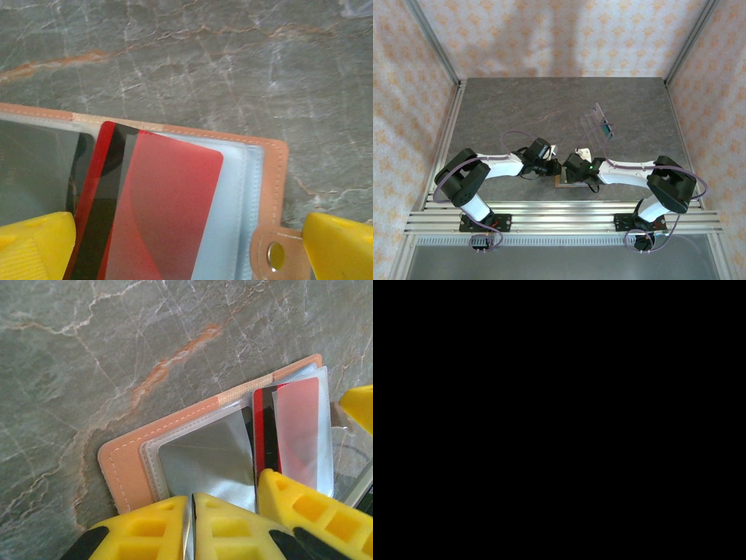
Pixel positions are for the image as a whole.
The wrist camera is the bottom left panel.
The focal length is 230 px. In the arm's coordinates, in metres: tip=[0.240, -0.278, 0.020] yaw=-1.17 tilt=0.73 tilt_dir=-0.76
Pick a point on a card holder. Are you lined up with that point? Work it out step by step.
Card holder: pixel (125, 469)
Where the gripper would land if lowered vertically: (171, 495)
Offset right in the picture ~ -0.020 m
Offset up in the picture ~ 0.018 m
Picture right, in the arm's axes = (cos(yaw), sin(yaw)) = (cos(-1.17), sin(-1.17)) = (0.390, -0.921)
Picture up, in the arm's axes = (-sin(yaw), cos(yaw)) = (0.921, 0.390)
Move = offset right * picture right + offset up * picture up = -0.020 * (0.390, -0.921) + 0.018 * (0.921, 0.390) = (0.009, 0.025) m
Goal = tip + move = (0.240, -0.278) + (0.009, 0.025) = (0.249, -0.253) m
Distance to move = sqrt(0.009**2 + 0.025**2) = 0.027 m
Lined up (within 0.02 m)? 0.027 >= 0.02, so no
